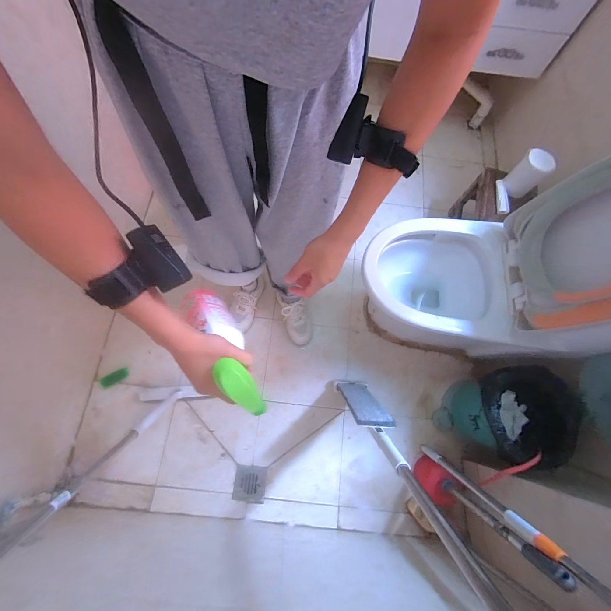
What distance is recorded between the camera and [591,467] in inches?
32.59

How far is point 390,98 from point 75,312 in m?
1.042

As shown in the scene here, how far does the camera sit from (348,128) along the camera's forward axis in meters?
0.338

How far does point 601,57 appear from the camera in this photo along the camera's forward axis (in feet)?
3.218

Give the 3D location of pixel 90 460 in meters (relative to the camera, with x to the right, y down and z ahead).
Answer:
(-0.718, 0.518, 0.973)

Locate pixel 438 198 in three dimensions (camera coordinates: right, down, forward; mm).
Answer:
(602, -483, 1313)

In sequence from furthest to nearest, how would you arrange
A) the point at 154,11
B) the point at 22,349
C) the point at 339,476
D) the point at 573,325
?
the point at 339,476
the point at 22,349
the point at 573,325
the point at 154,11

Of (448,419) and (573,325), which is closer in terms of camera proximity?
(573,325)

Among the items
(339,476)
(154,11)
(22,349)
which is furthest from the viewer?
(339,476)

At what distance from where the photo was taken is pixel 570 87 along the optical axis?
1081 mm

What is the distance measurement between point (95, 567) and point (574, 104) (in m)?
1.970

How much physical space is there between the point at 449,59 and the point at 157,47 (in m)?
0.286

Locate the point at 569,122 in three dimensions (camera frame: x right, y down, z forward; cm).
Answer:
(98.3, -68.2, 108.2)

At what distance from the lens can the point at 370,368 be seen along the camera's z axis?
3.528 ft

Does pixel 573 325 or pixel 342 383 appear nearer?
pixel 573 325

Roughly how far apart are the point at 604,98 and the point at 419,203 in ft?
2.102

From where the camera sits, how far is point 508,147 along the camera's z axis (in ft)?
4.314

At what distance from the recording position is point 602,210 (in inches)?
23.78

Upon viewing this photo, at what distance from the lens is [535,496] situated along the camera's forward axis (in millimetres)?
740

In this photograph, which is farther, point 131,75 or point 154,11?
point 131,75

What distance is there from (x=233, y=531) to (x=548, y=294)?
1032 mm

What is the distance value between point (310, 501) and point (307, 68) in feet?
3.577

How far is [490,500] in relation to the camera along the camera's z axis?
69.1 cm
